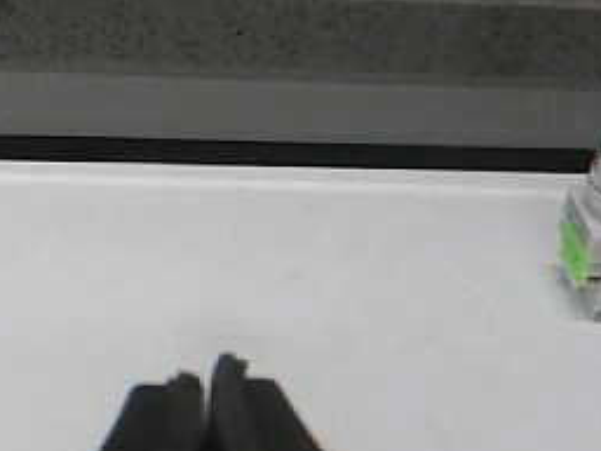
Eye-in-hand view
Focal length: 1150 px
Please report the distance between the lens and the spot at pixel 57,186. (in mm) 542 millimetres
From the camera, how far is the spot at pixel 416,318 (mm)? 497 millimetres
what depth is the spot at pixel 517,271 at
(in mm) 533 millimetres
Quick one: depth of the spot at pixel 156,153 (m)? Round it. 0.57 metres
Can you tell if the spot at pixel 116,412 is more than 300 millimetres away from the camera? Yes
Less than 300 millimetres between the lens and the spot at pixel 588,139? No
